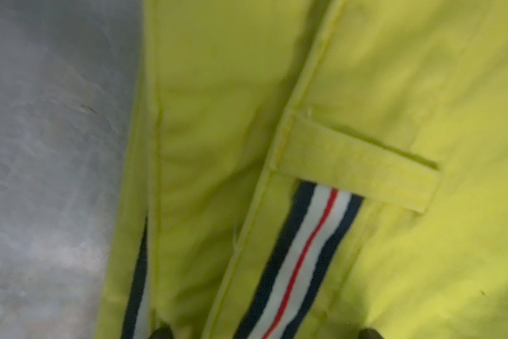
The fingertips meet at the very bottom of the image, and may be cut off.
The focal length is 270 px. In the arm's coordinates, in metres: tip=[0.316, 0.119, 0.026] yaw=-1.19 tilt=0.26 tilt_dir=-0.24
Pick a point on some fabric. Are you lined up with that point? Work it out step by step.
Fabric: at (432, 81)
Where the gripper would land: (263, 337)
Offset right in the image ≈ 0.048 m
Offset up in the image ≈ 0.081 m
Image right, in the arm's axes = (cos(yaw), sin(yaw)) = (cos(-1.19), sin(-1.19)) = (0.372, -0.928)
Image up, in the arm's axes = (-sin(yaw), cos(yaw)) = (0.928, 0.372)
Move = offset right * image right + offset up * image up = 0.048 * (0.372, -0.928) + 0.081 * (0.928, 0.372) = (0.093, -0.014) m
Target = tip + move = (0.316, 0.119) + (0.093, -0.014) = (0.409, 0.105) m
Distance to move = sqrt(0.093^2 + (-0.014)^2) = 0.094 m
Lined up (within 0.02 m)? 0.094 >= 0.02, so no
